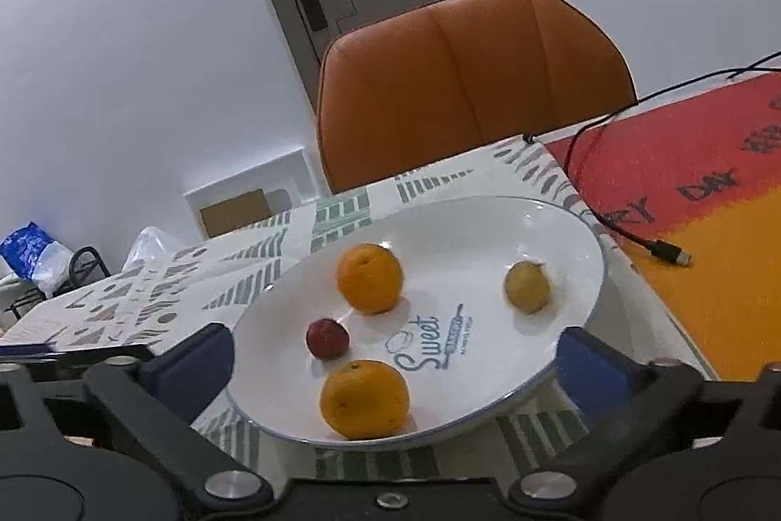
If the orange seen at 367,393 slides left in the image, does the sideways gap between it and the yellow-green fruit seen at 526,286 get smaller?
Answer: no
Picture this frame reflected across its vertical center line. On which side of the yellow-green fruit seen at 526,286, right or left, does the red fruit seen at 326,338 land?
Answer: right
